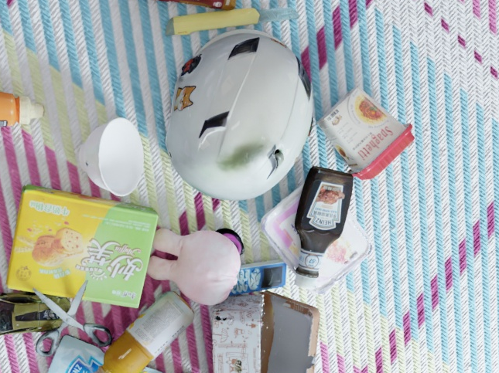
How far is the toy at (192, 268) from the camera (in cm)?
114.4
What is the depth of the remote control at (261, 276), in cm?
119.6
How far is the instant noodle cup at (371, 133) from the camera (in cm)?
115.3
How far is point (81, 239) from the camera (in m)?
1.07
